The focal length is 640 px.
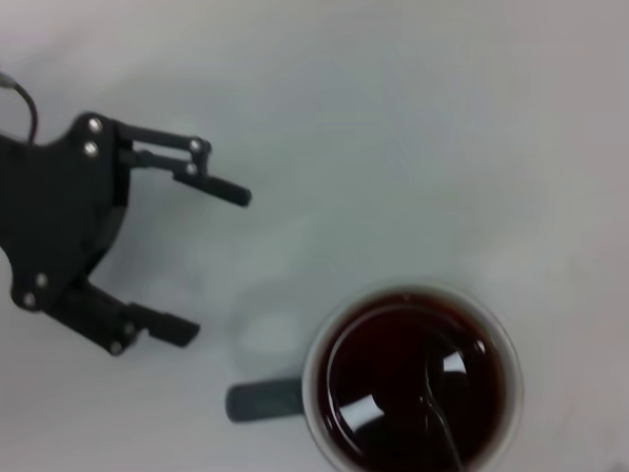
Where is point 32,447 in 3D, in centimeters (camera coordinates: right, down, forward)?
(-14.0, 10.5, 32.3)

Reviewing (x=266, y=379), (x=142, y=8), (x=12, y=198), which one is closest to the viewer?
(x=12, y=198)

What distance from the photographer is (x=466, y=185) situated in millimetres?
333

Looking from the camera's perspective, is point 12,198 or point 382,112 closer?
point 12,198

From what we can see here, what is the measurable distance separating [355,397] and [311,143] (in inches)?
5.54

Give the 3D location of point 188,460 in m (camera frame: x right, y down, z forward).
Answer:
(-0.061, 0.109, 0.314)

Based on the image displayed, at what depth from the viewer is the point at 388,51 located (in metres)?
0.35

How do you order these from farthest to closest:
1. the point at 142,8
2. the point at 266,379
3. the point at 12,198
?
the point at 142,8
the point at 266,379
the point at 12,198

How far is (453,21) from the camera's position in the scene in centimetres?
35.4

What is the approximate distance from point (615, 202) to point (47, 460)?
0.31 m

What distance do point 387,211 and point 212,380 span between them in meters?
0.12

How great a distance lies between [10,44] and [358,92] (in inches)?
8.15

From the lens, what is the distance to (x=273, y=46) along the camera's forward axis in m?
0.36

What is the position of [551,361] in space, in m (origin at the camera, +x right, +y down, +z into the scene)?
(0.114, 0.061, 0.309)

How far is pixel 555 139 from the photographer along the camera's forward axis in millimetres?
333

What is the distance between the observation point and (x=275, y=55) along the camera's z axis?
36.0 cm

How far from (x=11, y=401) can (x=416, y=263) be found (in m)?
0.22

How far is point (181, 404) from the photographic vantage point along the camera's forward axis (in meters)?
0.32

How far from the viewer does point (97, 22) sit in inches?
14.84

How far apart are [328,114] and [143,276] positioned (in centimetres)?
13.2

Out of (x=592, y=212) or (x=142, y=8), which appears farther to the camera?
(x=142, y=8)

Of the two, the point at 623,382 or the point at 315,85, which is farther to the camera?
the point at 315,85

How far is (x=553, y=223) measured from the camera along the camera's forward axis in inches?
12.73
